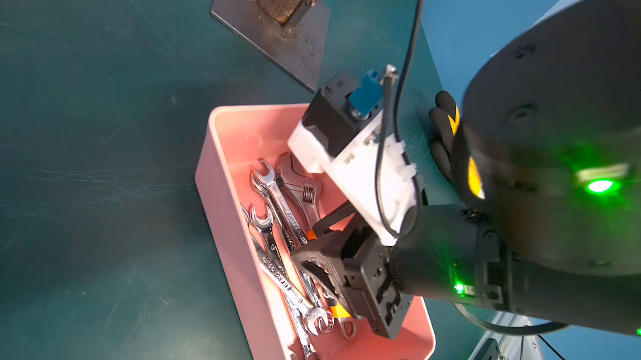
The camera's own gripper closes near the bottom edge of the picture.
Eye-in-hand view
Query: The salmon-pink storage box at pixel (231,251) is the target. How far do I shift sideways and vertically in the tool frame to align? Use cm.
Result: 4.0cm left, 2.4cm down.
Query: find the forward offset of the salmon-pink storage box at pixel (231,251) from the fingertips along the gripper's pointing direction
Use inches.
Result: Approx. 3.7in.
